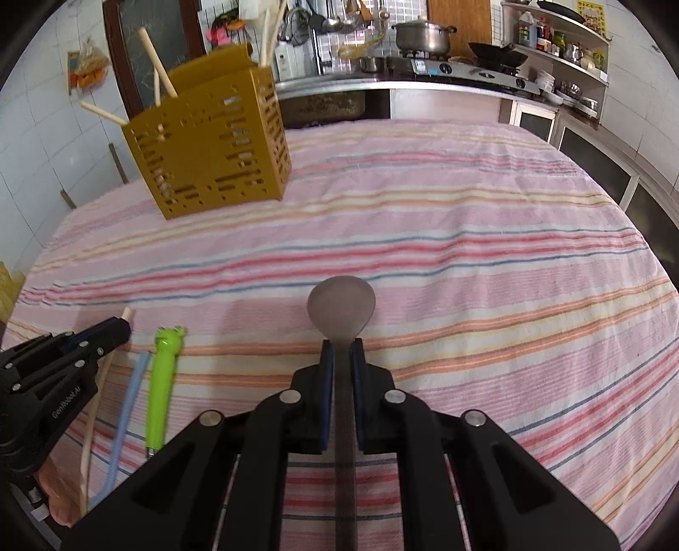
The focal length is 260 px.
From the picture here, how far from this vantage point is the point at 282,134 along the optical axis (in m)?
0.247

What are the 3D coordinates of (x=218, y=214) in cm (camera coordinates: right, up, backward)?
(-12.1, 6.3, -23.4)

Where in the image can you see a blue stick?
(127, 394)

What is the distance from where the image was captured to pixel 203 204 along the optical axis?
0.241 meters

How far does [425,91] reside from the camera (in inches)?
30.26

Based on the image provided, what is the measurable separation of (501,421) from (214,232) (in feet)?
0.822

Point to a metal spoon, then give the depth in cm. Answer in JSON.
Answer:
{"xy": [342, 303], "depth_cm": 14.2}

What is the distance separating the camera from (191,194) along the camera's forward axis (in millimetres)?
230

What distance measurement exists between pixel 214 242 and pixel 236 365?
0.117 m

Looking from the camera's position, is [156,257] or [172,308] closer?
[172,308]

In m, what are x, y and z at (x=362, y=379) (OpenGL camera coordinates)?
(0.008, -0.035, -0.086)

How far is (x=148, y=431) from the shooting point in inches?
3.87

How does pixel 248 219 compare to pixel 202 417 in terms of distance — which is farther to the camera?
pixel 248 219

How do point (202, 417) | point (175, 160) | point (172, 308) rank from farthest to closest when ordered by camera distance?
point (175, 160) > point (172, 308) > point (202, 417)

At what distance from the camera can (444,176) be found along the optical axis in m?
0.233

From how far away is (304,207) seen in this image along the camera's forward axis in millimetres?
221

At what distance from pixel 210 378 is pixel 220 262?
92mm

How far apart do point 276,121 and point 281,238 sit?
0.437ft

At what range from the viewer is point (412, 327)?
13.8 cm
